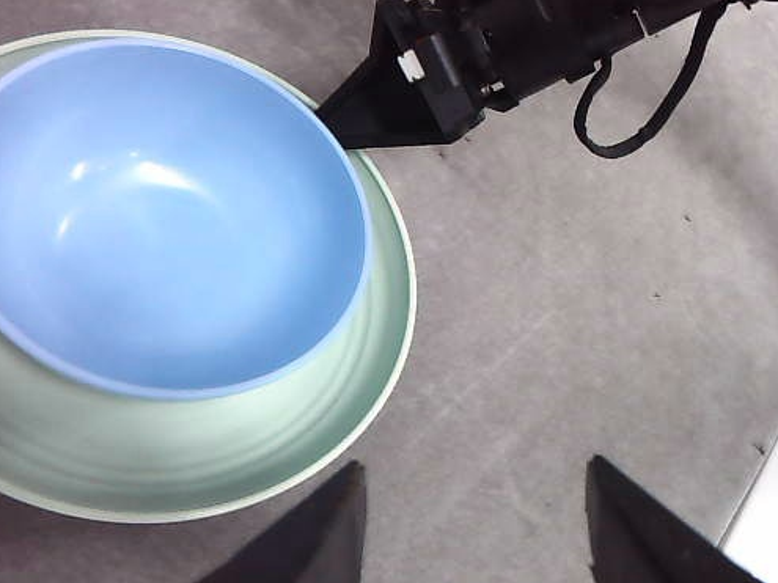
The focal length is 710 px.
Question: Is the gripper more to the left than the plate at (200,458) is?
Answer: no

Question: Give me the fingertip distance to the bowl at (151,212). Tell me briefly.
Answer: The gap is 8.7 in.

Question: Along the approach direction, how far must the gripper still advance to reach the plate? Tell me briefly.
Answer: About 4.4 in along the axis.

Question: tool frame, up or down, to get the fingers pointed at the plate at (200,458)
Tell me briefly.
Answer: Shift down.

